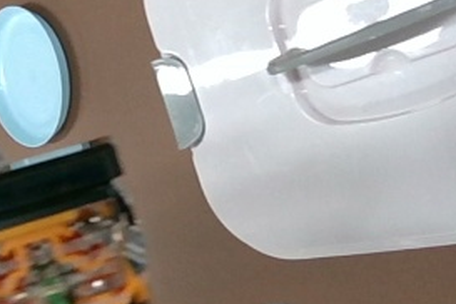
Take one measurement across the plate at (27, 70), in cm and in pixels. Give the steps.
Actual size: about 18.1 cm
Edge pixels: (26, 9), (26, 146)
Size in pixels = 146 - 9 = 137 px
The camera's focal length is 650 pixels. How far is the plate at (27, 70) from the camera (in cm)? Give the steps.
Depth = focal length * actual size / size in pixels = 650 * 18.1 / 137 = 85.9 cm
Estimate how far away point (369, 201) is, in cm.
35.5
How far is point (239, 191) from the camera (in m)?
0.417
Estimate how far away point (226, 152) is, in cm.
41.8
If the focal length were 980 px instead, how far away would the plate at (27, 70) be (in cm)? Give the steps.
Depth = focal length * actual size / size in pixels = 980 * 18.1 / 137 = 129.5 cm
